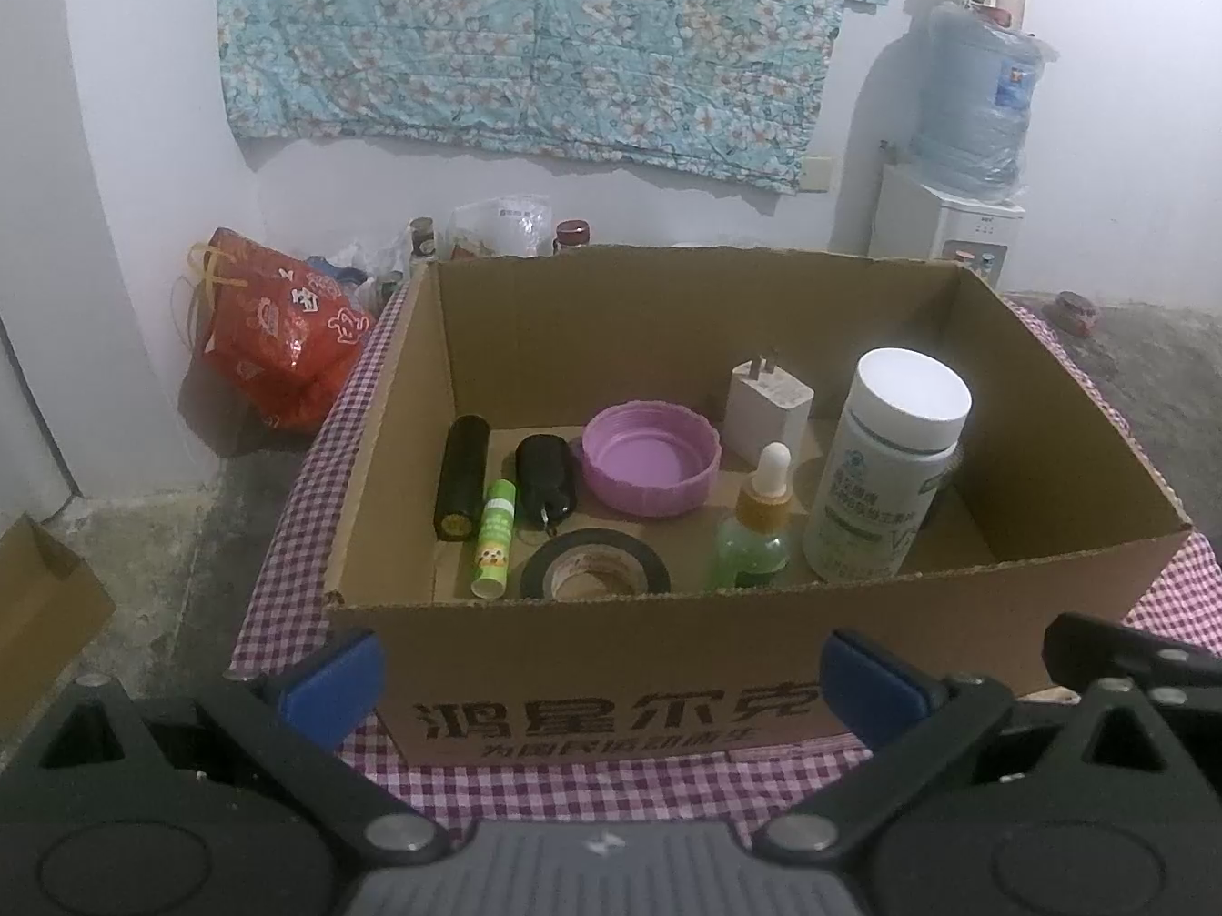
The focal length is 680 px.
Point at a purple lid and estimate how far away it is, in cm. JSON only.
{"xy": [651, 470], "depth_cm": 46.9}
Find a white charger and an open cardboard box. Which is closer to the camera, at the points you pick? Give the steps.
White charger: at (770, 407), depth ≈ 42.6 cm
Open cardboard box: at (688, 657), depth ≈ 24.4 cm
Depths: 24.4 < 42.6
Closer to the camera: open cardboard box
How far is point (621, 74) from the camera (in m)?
1.300
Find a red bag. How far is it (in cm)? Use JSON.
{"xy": [278, 329], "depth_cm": 95.8}
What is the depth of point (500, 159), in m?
1.456
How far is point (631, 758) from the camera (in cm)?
30.1
